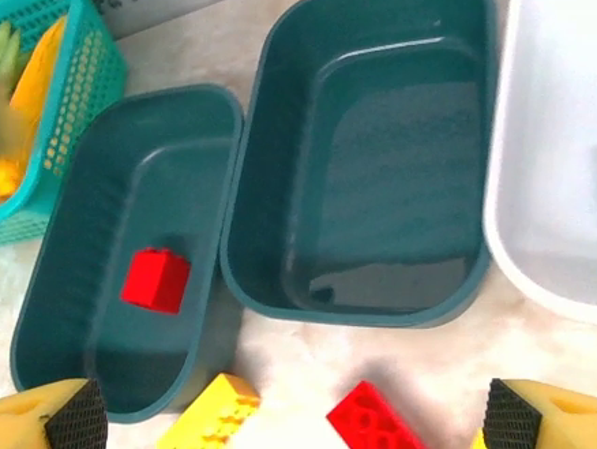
Say the depth of the spot at pixel <592, 111>. Tell me briefly. About 0.335 m.
Is the white tub at <511, 143> nearer to the point the photo was taken from than the spot at pixel <87, 66>? Yes.
how far is the spot at pixel <8, 115> from the spot at pixel <592, 111> in real life
Tell me briefly. ~0.330 m
What distance separates the spot at pixel <331, 276> from the camera? Tell me briefly. Approximately 0.371 m.
which is deeper the spot at pixel <8, 115> or the spot at pixel <480, 359>
Tell me briefly. I think the spot at pixel <480, 359>.
How much distance separates the camera from the spot at pixel <123, 446>? Tell me briefly. 0.393 m.
